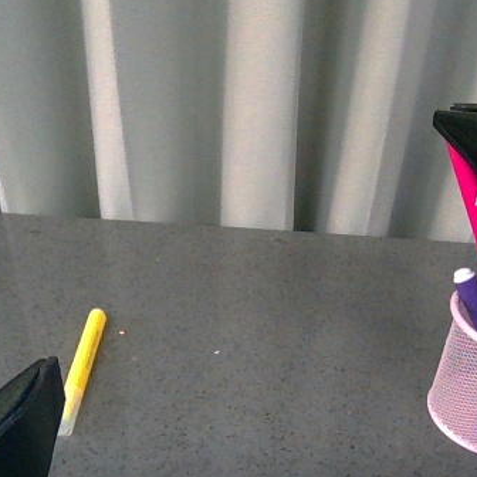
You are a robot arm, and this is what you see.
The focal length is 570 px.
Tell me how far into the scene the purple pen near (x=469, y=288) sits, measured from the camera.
0.380 metres
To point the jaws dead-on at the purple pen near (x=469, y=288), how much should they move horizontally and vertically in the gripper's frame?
Right by 0.150 metres; down by 0.136 metres
